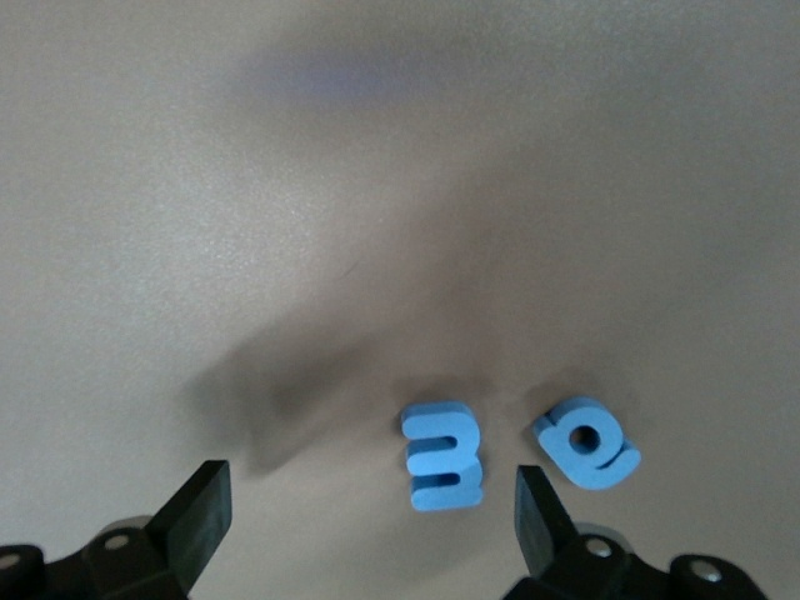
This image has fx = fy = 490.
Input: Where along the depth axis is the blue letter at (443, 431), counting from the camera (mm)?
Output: 154
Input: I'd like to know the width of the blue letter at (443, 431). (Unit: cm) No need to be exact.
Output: 2
